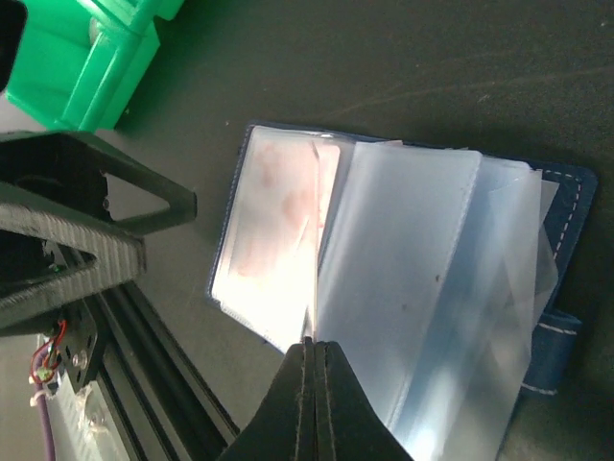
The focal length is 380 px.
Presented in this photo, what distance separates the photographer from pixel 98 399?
0.979 ft

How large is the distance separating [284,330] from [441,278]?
81 mm

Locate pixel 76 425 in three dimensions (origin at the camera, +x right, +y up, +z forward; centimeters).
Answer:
(-20.0, -17.1, 32.7)

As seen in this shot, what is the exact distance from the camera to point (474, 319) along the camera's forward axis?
0.10 m

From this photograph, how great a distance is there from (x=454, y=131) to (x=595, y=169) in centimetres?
4.4

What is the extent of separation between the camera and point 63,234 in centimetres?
12.9

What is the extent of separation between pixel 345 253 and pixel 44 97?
0.32m

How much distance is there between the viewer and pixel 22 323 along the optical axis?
0.32 metres

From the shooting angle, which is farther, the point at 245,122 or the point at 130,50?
the point at 130,50

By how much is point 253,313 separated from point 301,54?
0.13 metres

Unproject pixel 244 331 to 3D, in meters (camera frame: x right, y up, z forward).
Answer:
(-0.031, -0.052, 0.195)

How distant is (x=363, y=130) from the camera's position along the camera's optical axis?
158 mm

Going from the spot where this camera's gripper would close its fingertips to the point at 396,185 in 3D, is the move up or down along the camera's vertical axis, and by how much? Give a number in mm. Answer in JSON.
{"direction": "up", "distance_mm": 49}

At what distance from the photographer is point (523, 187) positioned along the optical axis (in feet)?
0.32

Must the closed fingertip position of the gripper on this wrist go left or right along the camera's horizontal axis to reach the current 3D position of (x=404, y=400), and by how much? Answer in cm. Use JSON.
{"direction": "right", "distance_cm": 2.6}

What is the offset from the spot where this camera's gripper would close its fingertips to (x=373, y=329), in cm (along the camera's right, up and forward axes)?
(2.0, 0.2, 2.6)

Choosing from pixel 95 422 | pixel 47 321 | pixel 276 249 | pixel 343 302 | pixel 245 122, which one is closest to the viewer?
pixel 343 302

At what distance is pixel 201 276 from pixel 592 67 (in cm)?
20.2

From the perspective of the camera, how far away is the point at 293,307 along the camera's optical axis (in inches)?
6.30

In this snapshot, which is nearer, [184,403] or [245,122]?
[245,122]

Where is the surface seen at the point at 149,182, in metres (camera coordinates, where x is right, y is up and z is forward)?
(-0.080, 0.025, 0.195)

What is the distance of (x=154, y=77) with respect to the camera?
302mm

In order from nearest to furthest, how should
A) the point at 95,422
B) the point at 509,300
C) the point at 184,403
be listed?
1. the point at 509,300
2. the point at 184,403
3. the point at 95,422

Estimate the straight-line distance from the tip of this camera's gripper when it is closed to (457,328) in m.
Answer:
0.04

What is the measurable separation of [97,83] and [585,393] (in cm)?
33.9

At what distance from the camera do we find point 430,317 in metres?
0.10

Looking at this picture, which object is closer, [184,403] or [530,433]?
[530,433]
